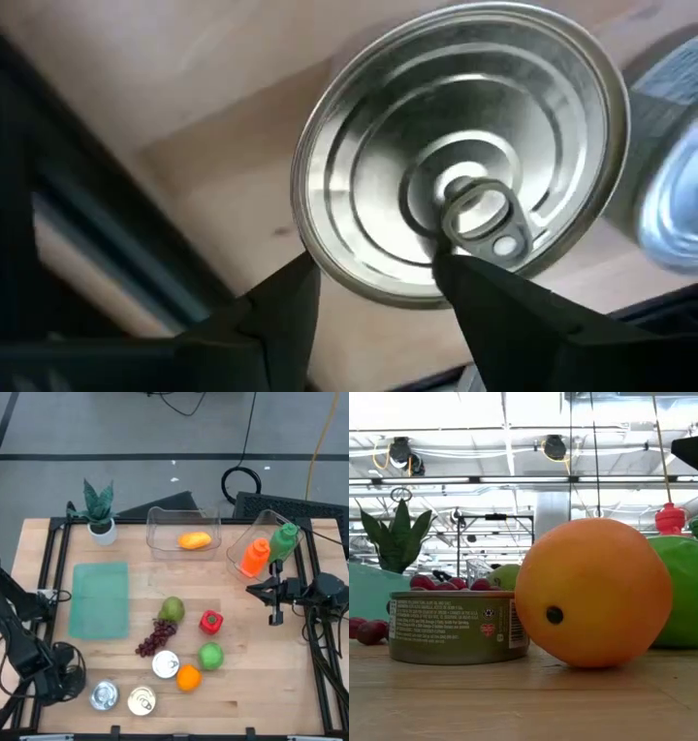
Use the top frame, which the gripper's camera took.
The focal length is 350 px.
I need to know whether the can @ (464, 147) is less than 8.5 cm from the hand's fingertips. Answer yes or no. Yes
